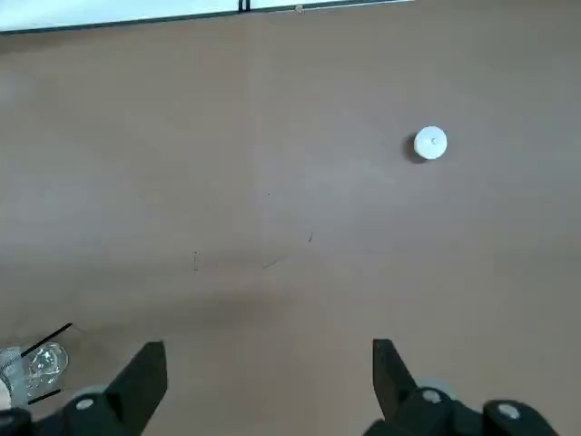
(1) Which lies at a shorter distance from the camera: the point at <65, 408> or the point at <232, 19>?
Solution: The point at <65, 408>, by the look of it.
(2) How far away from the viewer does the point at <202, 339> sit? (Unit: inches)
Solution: Approximately 23.4 in.
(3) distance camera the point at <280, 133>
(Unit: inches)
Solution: Roughly 23.2 in.
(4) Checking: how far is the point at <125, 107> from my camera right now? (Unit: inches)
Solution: Somewhere near 23.0 in.
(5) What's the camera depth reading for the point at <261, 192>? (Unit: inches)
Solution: About 23.2 in from the camera.
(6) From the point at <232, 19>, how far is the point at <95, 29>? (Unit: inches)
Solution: About 9.0 in.
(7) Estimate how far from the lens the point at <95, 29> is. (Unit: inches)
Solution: Estimated at 22.9 in.
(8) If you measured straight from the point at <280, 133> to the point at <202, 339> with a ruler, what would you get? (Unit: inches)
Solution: Somewhere around 14.6 in.
